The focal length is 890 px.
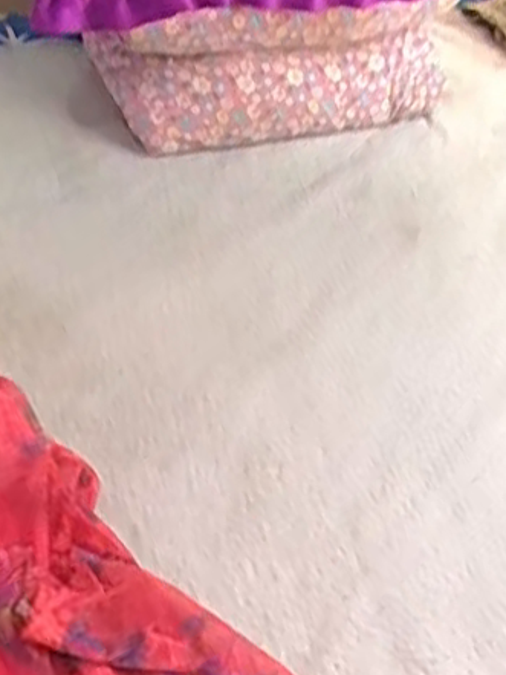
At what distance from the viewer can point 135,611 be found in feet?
2.26

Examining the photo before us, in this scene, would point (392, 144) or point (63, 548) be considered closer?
point (63, 548)

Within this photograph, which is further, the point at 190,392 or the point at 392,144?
the point at 392,144

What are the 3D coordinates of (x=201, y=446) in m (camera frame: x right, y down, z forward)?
(-0.049, 0.104, 0.843)

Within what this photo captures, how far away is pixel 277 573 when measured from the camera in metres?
0.75

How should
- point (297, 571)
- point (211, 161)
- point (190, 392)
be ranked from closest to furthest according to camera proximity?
point (297, 571) < point (190, 392) < point (211, 161)

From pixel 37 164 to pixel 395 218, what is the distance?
0.46 m

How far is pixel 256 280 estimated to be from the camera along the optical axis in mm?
1045

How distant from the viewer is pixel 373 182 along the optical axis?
119.3 centimetres

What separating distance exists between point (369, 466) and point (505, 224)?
0.45 metres

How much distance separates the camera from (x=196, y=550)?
74.7cm

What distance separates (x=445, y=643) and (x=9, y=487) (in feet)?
1.27

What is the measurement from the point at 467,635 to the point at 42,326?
0.55 metres

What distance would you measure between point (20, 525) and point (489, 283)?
0.62 metres

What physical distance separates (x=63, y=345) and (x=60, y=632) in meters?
0.35

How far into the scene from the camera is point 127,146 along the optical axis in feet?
3.78

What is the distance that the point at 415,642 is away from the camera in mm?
709

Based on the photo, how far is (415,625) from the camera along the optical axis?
0.72 metres

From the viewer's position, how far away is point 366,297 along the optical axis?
1.04m

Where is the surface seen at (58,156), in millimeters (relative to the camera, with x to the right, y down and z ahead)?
(-239, -221, 1127)

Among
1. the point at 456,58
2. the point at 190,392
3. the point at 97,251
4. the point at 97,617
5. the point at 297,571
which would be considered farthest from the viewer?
the point at 456,58

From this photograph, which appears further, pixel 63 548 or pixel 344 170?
pixel 344 170

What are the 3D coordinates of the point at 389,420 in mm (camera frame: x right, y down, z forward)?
(136, 83, 884)
